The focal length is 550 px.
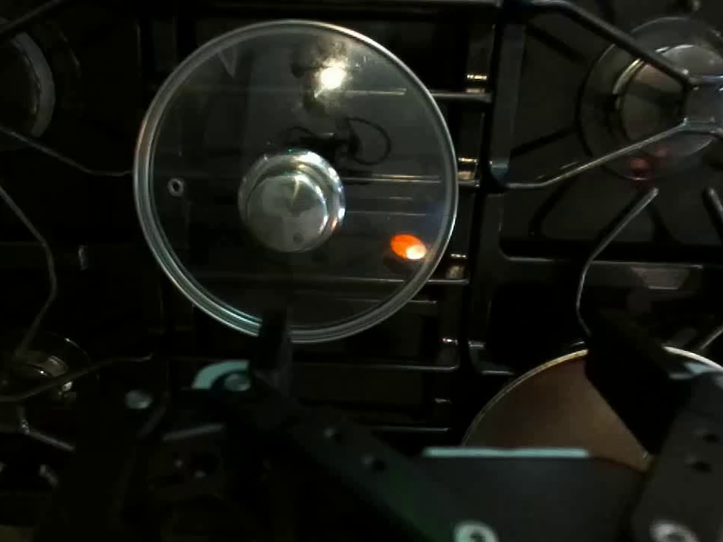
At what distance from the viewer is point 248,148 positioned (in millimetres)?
344

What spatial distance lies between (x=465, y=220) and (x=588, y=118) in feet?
0.329

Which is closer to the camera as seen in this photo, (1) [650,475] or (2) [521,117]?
(1) [650,475]

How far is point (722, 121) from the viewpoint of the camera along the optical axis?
0.353 meters

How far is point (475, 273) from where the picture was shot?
0.385 meters

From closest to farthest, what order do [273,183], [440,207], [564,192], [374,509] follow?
[374,509]
[273,183]
[440,207]
[564,192]

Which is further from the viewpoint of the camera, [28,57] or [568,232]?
[568,232]

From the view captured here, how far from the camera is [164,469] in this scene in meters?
0.105

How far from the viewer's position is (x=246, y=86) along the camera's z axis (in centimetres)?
32.8

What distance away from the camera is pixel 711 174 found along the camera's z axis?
0.390m

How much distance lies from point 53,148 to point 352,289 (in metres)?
0.205

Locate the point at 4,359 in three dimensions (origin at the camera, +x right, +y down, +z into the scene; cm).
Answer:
(-27.5, 6.8, 41.1)

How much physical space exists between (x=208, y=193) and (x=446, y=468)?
294mm

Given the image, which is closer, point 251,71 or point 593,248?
point 251,71

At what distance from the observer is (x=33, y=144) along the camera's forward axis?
0.324 meters

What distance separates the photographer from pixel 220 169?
34.8 cm

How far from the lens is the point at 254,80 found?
326mm

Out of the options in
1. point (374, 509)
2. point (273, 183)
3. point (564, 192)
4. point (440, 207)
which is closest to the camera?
point (374, 509)

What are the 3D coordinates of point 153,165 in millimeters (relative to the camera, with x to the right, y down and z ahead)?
(-131, -66, 340)

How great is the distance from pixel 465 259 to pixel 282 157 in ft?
0.485

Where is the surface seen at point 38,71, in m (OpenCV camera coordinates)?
(-0.206, -0.128, 0.343)

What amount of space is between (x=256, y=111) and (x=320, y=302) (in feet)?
0.417

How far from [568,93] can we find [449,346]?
0.189 m
